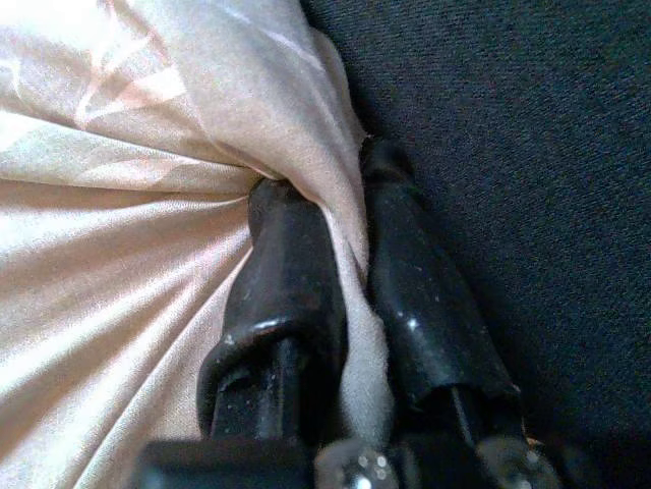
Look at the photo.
The segment joining the surface at [183, 327] and the pillowcase near [123, 256] has a length of one inch.
The segment joining the surface at [212, 162] and the surface at [279, 154] has a length of one inch.
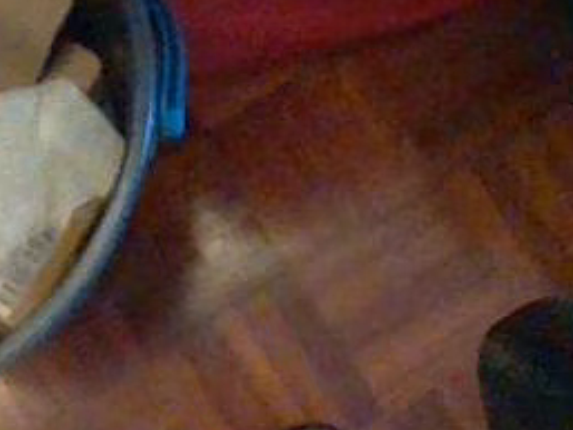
The segment joining the surface at [509, 382] and the surface at [85, 32] has a length of fifteen inches.
The segment joining the surface at [237, 139] and the surface at [302, 41] has a length of three inches.
